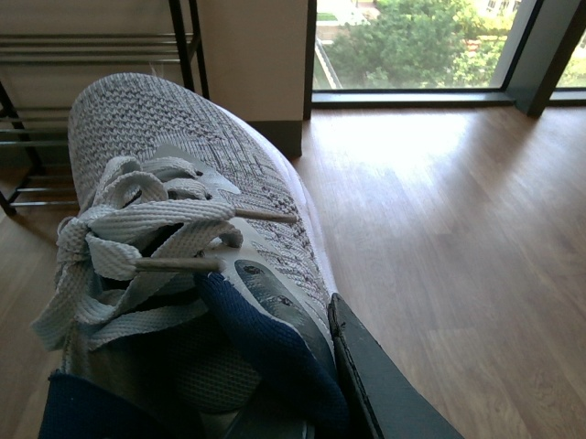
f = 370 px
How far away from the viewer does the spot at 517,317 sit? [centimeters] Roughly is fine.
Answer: 68 centimeters
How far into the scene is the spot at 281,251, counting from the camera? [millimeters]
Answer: 106 millimeters
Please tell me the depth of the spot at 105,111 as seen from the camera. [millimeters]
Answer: 155 millimeters
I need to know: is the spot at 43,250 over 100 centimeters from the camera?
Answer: no
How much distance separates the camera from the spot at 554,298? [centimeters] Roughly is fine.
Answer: 72 centimeters
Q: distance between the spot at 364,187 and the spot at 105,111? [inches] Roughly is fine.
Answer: 34 inches
